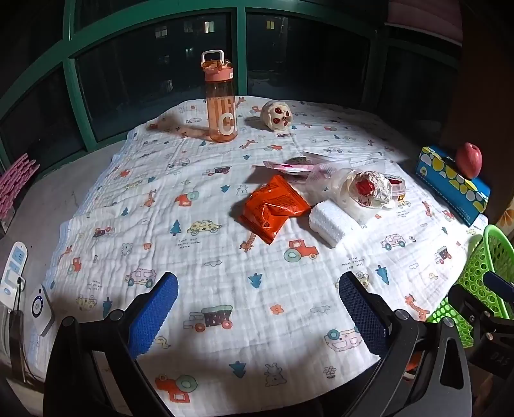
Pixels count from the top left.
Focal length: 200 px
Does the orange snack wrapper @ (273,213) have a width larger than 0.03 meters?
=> Yes.
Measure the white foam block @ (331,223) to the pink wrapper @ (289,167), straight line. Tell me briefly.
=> Somewhere around 0.118 meters.
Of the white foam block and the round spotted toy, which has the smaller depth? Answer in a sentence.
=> I'd say the white foam block.
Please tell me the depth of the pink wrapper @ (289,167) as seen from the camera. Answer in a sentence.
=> I'd say 0.314 meters.
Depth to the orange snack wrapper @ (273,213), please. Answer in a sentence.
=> That's 0.277 meters.
